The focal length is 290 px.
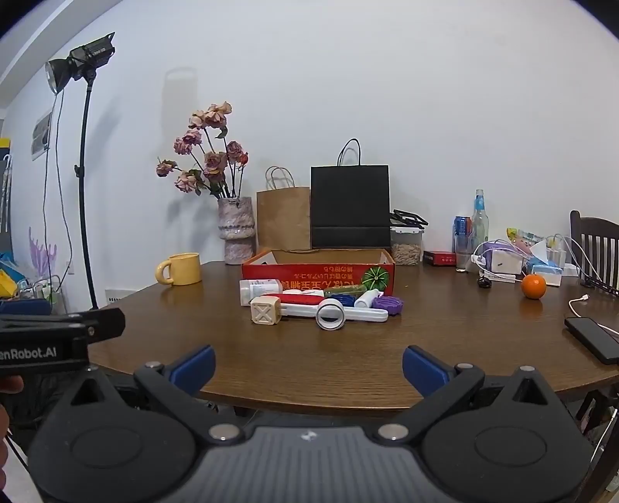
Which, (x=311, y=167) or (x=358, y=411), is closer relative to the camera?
(x=358, y=411)

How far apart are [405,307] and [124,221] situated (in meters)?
1.337

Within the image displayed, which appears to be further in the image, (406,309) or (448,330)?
(406,309)

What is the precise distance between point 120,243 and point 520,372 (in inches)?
61.83

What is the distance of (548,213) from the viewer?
82.5cm

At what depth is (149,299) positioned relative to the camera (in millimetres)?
623

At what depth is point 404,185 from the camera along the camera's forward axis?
3.073 feet

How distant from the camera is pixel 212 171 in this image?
84.2 centimetres

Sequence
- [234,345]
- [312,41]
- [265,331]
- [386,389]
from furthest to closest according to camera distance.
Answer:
[312,41] > [265,331] > [234,345] > [386,389]

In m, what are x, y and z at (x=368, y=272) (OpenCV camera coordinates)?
(0.118, -0.014, 0.586)

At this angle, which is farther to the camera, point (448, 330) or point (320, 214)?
point (320, 214)

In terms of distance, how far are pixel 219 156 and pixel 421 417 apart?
3.078 feet

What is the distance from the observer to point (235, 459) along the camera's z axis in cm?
4.6

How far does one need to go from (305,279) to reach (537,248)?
68.6 centimetres

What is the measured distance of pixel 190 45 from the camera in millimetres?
924

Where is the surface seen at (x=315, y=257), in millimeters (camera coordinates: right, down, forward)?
(13, -62, 824)

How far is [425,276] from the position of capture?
2.464 feet

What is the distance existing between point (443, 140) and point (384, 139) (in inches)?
8.63

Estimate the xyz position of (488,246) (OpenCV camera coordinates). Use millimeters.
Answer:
(522, -98, 730)

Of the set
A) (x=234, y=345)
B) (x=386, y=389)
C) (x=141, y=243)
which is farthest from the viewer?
(x=141, y=243)

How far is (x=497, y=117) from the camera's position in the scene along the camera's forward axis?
0.790 metres

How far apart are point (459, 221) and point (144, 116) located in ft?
4.724

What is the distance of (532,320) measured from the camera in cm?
40.8
